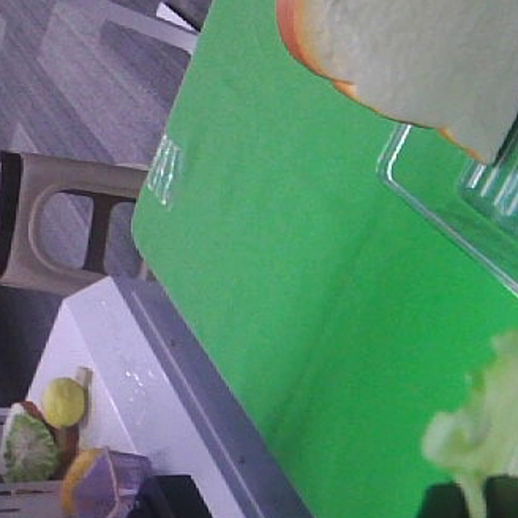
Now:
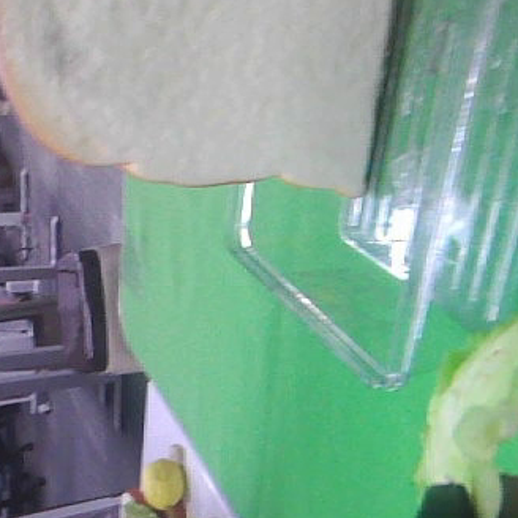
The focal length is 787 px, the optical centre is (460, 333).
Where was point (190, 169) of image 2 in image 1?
[388, 105]
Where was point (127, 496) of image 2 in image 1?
[18, 407]
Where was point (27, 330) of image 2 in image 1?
out of view
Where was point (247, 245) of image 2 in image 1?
[391, 178]
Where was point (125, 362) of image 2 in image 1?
[24, 275]
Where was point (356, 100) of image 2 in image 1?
[515, 88]
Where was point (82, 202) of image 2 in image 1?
out of view
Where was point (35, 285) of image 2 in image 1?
out of view
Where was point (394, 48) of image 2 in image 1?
out of view
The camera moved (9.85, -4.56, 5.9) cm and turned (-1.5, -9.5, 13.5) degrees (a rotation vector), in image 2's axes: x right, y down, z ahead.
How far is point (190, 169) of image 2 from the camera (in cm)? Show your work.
Same point in image 1: (388, 105)
Lens distortion: small
Without the rotation = (388, 105) rotated by (1.5, 9.5, -13.5) degrees = (464, 92)
Shift in x = 464 − 190 = 274 px
Pixels from centre = 464 − 460 = 4 px
Depth = (focal length × move right − pixels from centre × move ahead) ÷ shift = (787 × 9.85 − 4 × 5.9) ÷ 274 = (7751.95 − 23.6) ÷ 274 = 7728.35 ÷ 274 = 28.2 cm
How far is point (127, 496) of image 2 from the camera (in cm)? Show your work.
Same point in image 1: (18, 407)
Lens distortion: too large to triangulate
Depth ≈ 123.5 cm
